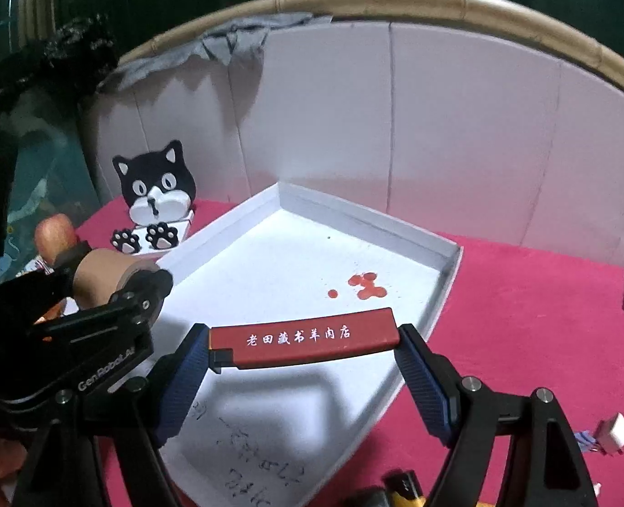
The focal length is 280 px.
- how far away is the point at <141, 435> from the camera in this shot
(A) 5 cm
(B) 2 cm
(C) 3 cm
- A
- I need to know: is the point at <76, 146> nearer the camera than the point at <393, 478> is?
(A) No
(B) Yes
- A
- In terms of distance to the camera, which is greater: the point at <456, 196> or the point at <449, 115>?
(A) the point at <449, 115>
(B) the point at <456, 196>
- B
